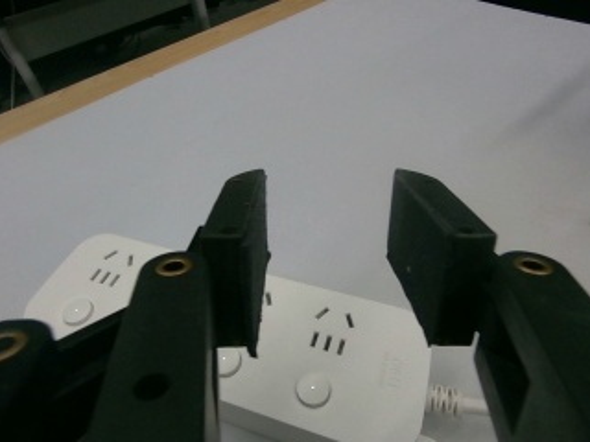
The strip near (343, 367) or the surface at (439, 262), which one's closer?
The surface at (439, 262)
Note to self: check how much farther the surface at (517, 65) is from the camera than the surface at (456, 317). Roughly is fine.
33cm
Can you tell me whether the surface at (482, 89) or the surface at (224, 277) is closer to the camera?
The surface at (224, 277)
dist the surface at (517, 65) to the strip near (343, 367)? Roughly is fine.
39cm
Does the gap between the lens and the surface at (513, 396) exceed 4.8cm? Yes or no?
Yes
